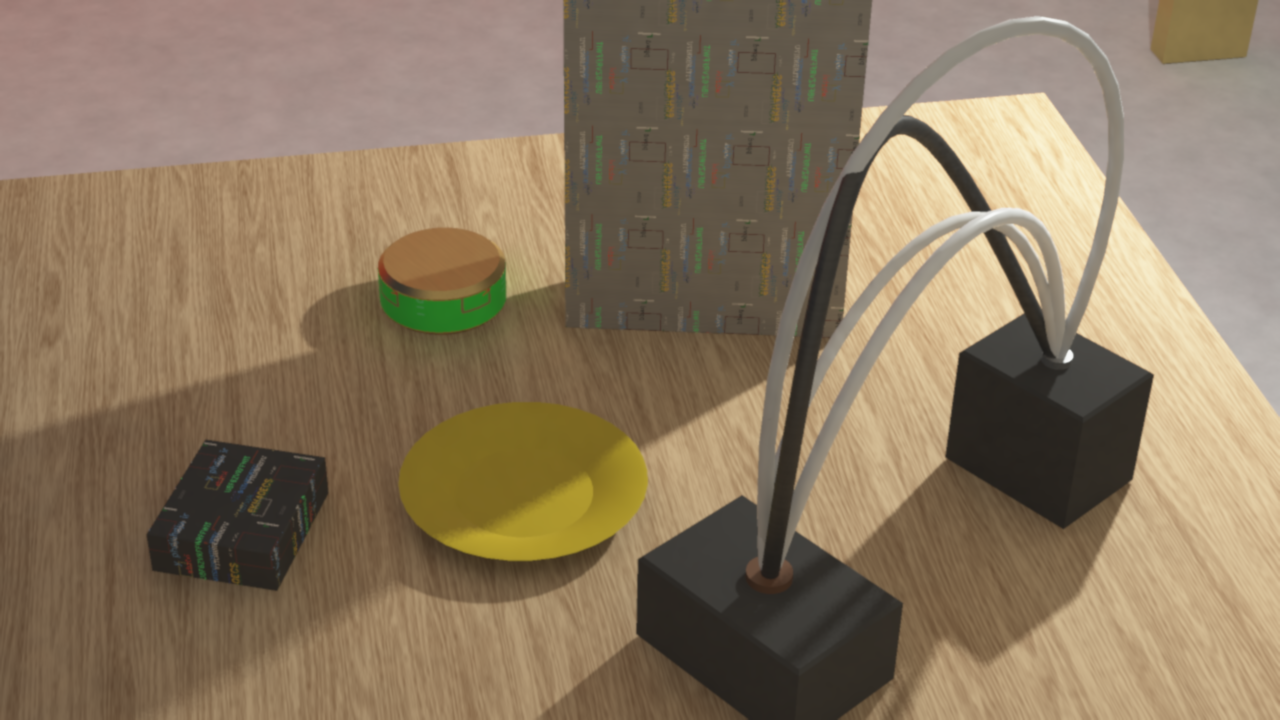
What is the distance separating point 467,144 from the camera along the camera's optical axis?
1.55m

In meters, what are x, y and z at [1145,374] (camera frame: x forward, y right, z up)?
(1.187, 0.293, -0.008)

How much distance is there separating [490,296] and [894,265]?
0.38 meters

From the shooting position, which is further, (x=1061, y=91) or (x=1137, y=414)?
(x=1061, y=91)

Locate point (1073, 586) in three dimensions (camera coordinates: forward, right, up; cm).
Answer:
(116.2, 24.6, -12.9)

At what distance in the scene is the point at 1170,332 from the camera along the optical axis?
1366 millimetres

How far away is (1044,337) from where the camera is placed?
1182 mm

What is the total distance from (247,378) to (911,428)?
0.42 meters

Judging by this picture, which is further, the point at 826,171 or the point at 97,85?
the point at 97,85

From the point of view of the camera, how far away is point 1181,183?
9.807ft

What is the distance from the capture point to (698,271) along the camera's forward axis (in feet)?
4.35

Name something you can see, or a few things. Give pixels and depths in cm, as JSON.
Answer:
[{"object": "can", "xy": [442, 281], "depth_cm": 133.8}, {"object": "plate", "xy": [523, 481], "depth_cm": 122.3}]

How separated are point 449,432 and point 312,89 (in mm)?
2024

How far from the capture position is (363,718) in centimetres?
107.1

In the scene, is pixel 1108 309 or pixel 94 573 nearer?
pixel 94 573

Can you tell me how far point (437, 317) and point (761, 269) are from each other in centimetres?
21.4

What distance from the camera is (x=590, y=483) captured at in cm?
122.3

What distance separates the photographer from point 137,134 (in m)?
3.06
